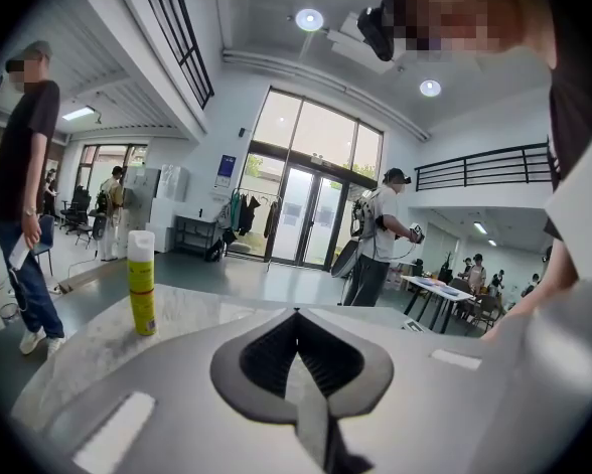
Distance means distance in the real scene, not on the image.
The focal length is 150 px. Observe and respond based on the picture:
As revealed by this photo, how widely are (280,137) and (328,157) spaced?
1.273 metres

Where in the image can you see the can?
(141, 297)

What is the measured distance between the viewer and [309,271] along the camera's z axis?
3.558m

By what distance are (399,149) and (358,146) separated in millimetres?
1268

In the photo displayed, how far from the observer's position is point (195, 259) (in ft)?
8.242

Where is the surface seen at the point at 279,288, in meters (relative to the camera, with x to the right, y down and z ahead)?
(-0.263, 0.820, 2.345)

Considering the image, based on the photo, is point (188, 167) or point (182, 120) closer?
point (182, 120)

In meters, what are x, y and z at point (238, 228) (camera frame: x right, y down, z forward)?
(-1.090, -0.150, 2.750)

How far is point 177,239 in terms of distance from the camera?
257.2 cm

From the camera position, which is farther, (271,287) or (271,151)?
(271,151)

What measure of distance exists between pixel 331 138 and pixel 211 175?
301.9cm

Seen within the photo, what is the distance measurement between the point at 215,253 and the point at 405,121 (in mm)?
5870

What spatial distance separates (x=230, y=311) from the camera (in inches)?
17.45

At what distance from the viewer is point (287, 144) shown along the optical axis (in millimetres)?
3212

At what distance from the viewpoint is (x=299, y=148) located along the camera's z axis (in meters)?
3.292

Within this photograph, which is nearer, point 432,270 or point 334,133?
point 334,133

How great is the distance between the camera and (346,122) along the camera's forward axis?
3.478 metres

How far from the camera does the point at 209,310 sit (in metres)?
0.414
